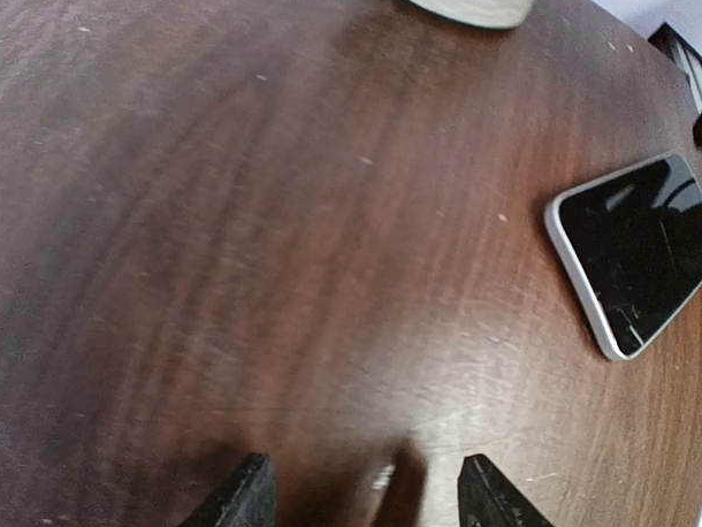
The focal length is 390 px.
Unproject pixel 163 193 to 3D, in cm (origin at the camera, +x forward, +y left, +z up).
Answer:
(12.0, 6.3, 2.4)

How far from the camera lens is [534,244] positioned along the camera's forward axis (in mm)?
138

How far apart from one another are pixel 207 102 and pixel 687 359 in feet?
0.806

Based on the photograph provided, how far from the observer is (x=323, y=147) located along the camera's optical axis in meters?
0.135

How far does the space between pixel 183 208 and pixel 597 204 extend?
16.1cm

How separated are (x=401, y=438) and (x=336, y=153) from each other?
0.098 metres

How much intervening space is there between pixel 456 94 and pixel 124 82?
142 millimetres

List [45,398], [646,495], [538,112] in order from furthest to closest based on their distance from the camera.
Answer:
[538,112]
[646,495]
[45,398]

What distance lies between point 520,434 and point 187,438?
10.7 centimetres

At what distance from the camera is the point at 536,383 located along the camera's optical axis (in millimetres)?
121

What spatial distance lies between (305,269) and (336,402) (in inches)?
1.63

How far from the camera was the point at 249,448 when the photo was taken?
0.330ft

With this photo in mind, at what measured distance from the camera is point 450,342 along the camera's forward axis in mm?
120

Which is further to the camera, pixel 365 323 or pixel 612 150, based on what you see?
pixel 612 150

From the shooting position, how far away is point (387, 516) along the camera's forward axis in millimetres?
100

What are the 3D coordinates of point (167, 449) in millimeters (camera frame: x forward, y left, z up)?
(96, 54, -54)

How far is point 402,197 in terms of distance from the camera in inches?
5.27

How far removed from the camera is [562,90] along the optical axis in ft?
0.571

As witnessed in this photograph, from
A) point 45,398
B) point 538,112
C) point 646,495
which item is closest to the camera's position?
point 45,398

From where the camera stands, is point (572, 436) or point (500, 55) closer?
point (572, 436)

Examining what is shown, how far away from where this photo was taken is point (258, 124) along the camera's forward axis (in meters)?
0.134

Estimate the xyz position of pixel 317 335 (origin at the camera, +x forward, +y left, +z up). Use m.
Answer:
(0.114, 0.010, -0.021)

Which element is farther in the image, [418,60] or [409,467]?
[418,60]
